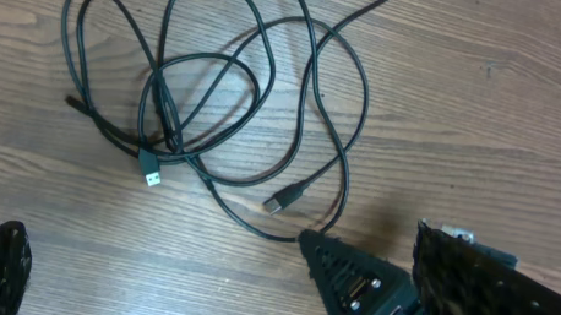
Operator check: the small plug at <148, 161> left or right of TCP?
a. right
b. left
b.
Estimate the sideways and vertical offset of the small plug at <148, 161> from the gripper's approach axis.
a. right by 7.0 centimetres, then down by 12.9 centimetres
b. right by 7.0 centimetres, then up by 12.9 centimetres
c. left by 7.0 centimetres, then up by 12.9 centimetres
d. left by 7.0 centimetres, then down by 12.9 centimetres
d.
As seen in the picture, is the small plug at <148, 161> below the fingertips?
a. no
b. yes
a.
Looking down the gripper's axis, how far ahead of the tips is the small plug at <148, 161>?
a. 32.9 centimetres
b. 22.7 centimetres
b.
